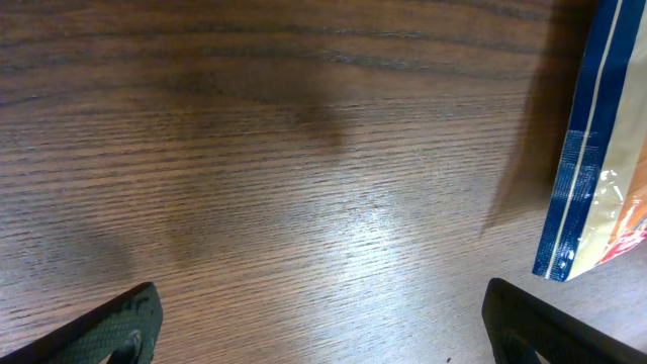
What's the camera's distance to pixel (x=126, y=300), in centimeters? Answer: approx. 8.0cm
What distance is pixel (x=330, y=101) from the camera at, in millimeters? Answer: approx. 104mm
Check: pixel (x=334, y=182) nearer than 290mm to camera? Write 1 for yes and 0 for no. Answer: 1
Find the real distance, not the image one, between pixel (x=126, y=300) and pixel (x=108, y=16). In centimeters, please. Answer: approx. 6.8cm
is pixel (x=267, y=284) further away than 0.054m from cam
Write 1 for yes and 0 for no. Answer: 1
